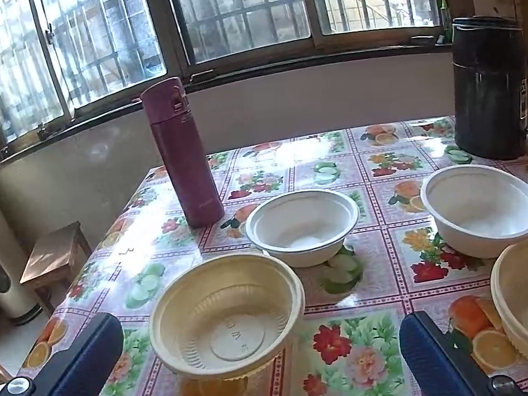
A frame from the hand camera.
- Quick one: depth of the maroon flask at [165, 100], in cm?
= 40.0
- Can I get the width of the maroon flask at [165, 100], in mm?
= 61
